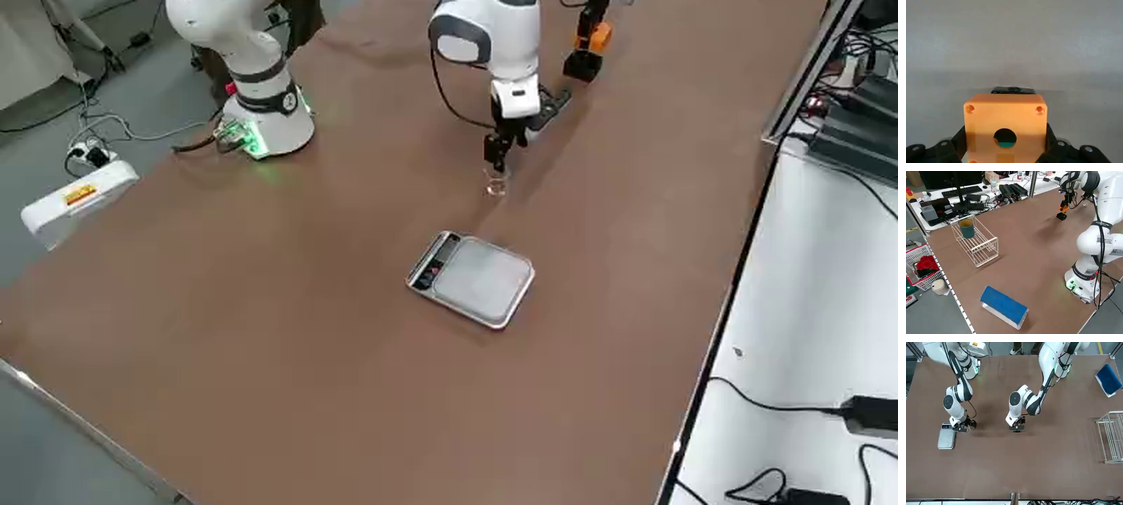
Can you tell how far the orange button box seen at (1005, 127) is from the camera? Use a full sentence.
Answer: Along the camera's viewing axis, the orange button box seen at (1005, 127) is 120 mm out.
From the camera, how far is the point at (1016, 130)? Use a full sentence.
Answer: The camera sees the point at (1016, 130) at a depth of 120 mm.
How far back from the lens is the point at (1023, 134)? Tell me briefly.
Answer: The depth of the point at (1023, 134) is 120 mm.
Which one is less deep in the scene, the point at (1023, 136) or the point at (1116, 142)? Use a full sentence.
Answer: Of the point at (1023, 136) and the point at (1116, 142), nearest the camera position is the point at (1023, 136).
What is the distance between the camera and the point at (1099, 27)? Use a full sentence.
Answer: The picture puts the point at (1099, 27) at a depth of 209 mm.
